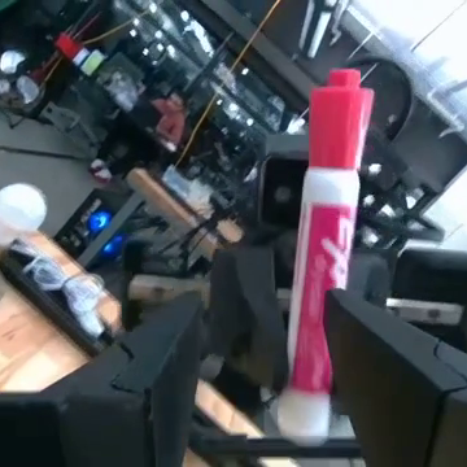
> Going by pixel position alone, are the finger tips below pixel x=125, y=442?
Nope.
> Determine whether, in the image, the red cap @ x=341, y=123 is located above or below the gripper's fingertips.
Above.
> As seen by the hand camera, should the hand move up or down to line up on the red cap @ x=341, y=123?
up
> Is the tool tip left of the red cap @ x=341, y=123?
Yep.
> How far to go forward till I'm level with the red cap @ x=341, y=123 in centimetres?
3.3
